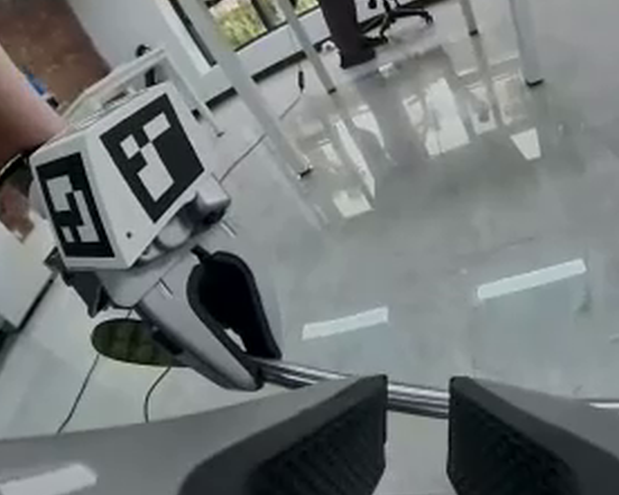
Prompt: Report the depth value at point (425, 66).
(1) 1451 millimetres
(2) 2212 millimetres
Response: (1)

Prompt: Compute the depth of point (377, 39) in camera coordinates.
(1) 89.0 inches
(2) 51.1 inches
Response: (1)

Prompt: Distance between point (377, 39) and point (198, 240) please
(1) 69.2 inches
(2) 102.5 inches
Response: (2)

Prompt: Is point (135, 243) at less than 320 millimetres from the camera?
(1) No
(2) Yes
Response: (2)

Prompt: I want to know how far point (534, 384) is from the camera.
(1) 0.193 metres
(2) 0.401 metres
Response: (2)

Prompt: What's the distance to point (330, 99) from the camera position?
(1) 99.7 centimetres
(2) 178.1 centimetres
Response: (2)

